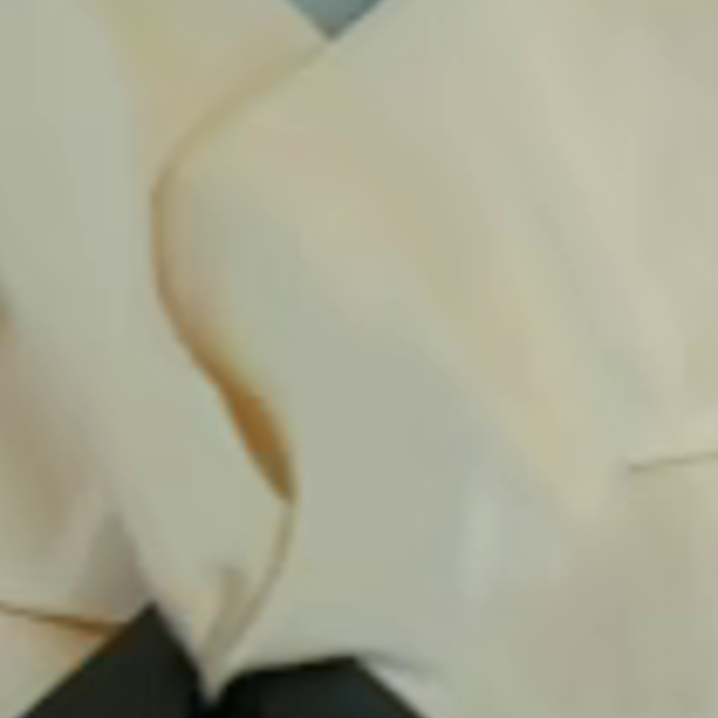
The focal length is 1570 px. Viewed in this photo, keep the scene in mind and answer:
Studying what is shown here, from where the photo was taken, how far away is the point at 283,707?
155 mm

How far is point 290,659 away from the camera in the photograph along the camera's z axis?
167 mm

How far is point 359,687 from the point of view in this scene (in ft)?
0.52

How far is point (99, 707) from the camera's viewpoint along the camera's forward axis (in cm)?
15.1

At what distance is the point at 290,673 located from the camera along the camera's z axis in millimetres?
163

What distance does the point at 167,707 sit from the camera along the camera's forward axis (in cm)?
15.3
